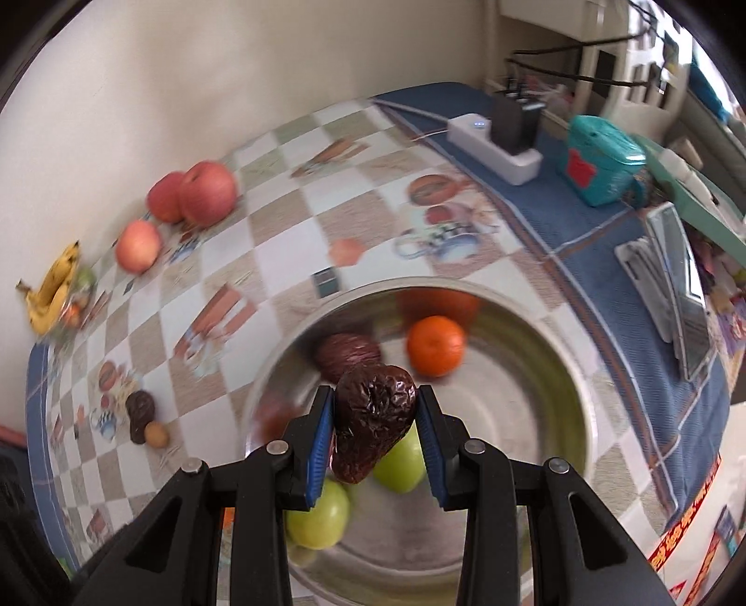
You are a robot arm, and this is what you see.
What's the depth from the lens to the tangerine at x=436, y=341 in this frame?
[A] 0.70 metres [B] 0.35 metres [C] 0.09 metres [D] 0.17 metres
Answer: [D] 0.17 metres
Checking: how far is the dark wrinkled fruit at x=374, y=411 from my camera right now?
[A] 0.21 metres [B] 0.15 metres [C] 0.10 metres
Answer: [C] 0.10 metres
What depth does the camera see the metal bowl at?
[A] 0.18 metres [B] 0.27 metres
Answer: [A] 0.18 metres
